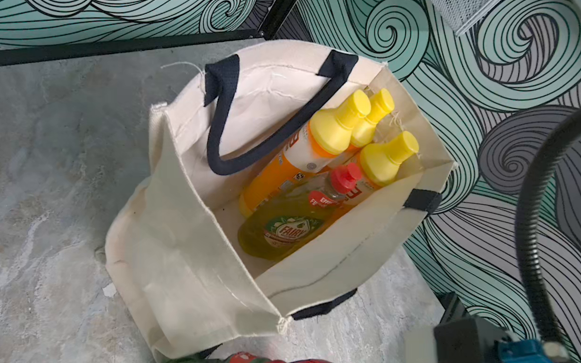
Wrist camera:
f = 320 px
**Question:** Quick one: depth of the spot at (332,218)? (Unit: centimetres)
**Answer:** The spot at (332,218) sits about 41.4 cm away.

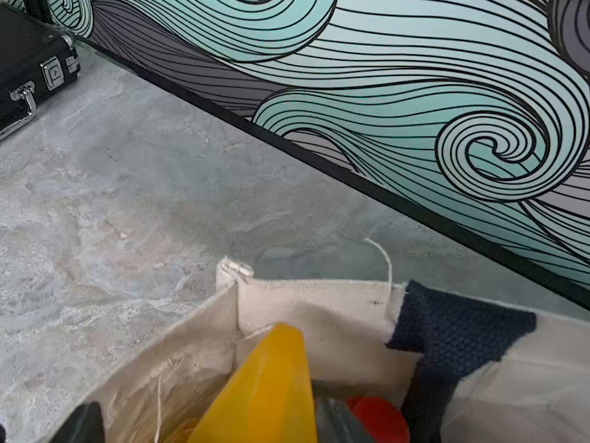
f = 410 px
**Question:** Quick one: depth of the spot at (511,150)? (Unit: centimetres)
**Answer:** The spot at (511,150) sits about 46.0 cm away.

